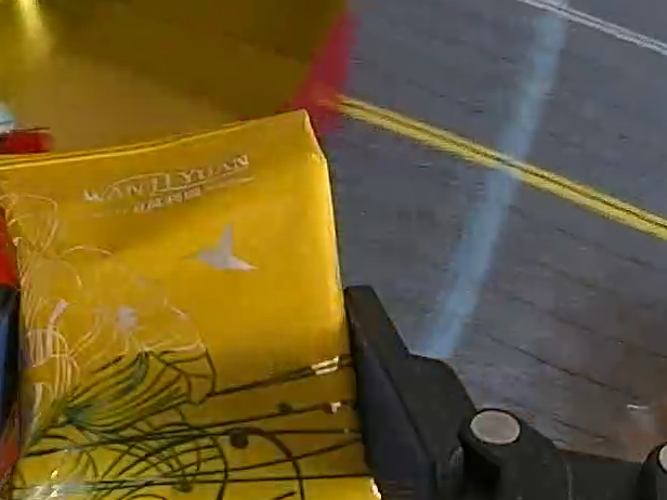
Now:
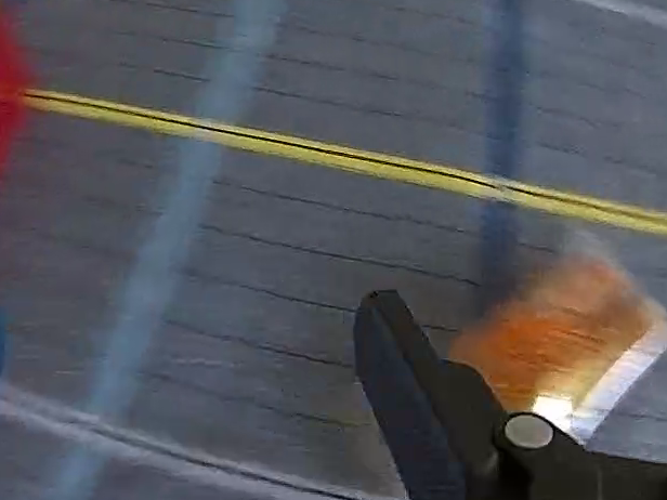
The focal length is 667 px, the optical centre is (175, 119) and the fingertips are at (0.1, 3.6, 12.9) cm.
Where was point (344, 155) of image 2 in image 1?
[609, 204]
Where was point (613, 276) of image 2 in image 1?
out of view
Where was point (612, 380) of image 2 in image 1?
out of view
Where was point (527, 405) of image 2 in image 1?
out of view
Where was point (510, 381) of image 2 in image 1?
out of view
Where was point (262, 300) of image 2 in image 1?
[549, 321]
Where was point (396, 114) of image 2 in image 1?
[649, 177]
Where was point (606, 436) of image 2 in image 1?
out of view
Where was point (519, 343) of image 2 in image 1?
out of view
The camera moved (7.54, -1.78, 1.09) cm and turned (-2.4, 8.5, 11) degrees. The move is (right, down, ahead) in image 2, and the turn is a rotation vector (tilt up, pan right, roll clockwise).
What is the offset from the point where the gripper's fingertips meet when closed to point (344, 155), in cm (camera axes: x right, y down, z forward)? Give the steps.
Match in image 1: (609, 204)
Lens distortion: too large to triangulate
Estimated depth ≈ 22.1 cm
Right of the camera = (x − centre x) × depth ÷ focal length = (344 − 175) × 22.1 ÷ 667 = 5.6 cm
Down from the camera = (y − centre y) × depth ÷ focal length = (155 − 119) × 22.1 ÷ 667 = 1.2 cm
From the fingertips = (right, down, depth) − fingertips = (5.6, 1.2, 22.1) − (0.1, 3.6, 12.9) = (5.5, -2.4, 9.2) cm
Between the fingers? no
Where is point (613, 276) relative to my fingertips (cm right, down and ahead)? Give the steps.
Match in image 1: out of view, so can't triangulate
Estimated depth ≈ 16.2 cm
Right of the camera ≈ 12.9 cm
Down from the camera ≈ 4.6 cm
From the fingertips = (right, down, depth) − fingertips = (12.9, 4.6, 16.2) − (0.1, 3.6, 12.9) = (12.8, 1.0, 3.3) cm
Between the fingers? no
